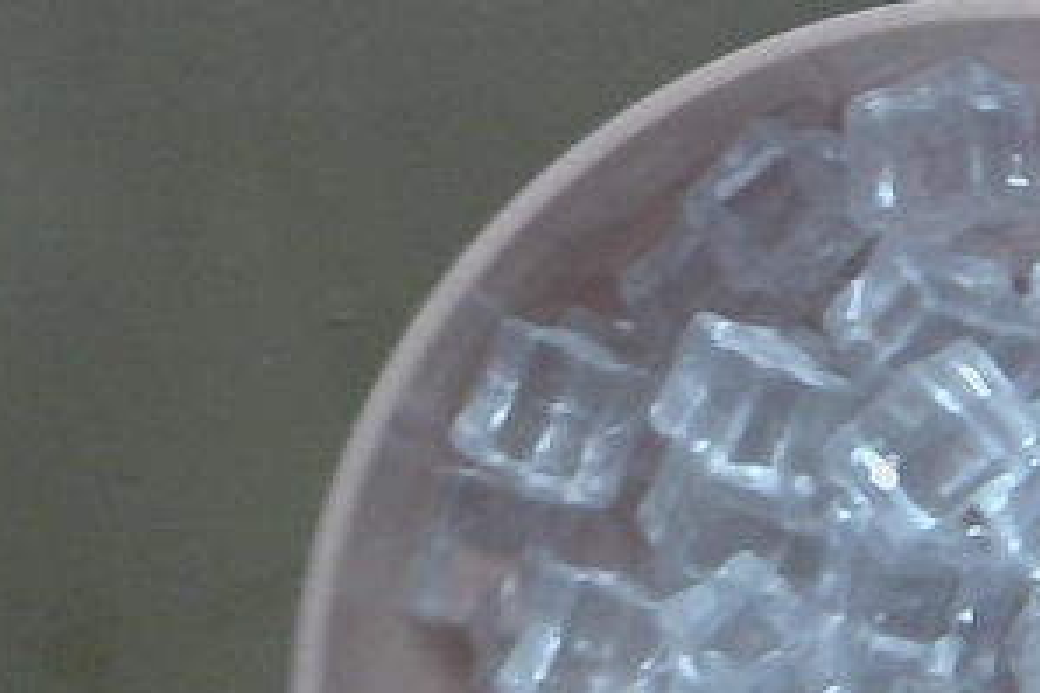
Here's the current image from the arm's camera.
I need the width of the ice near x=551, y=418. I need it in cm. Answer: 2.7
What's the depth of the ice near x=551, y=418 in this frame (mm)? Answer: 258
